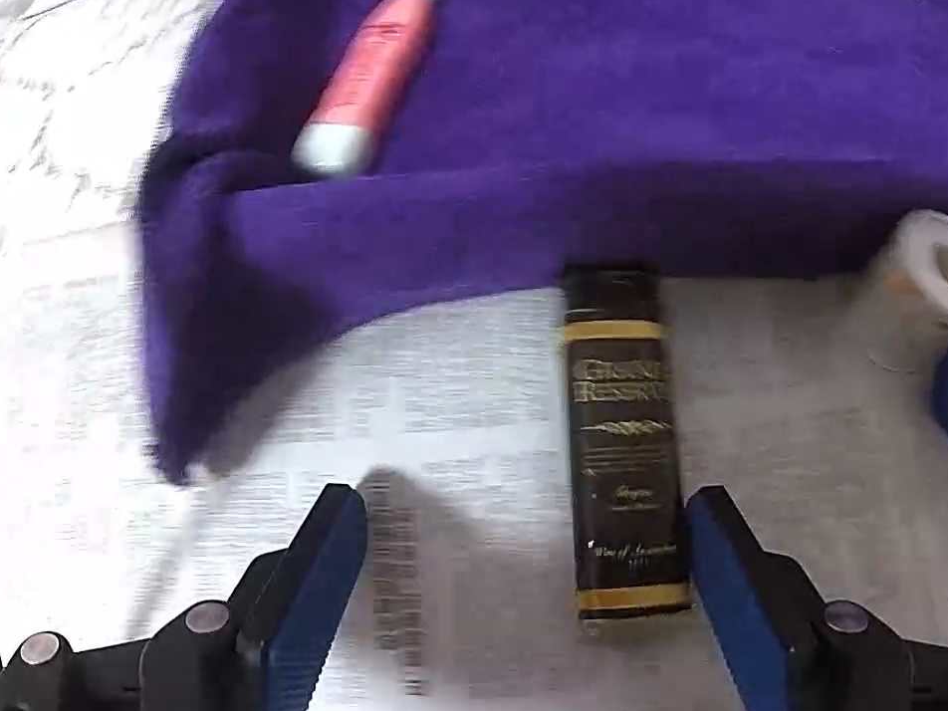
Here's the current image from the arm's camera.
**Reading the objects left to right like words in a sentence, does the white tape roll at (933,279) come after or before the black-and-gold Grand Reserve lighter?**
after

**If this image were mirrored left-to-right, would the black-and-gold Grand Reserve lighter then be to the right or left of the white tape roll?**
right

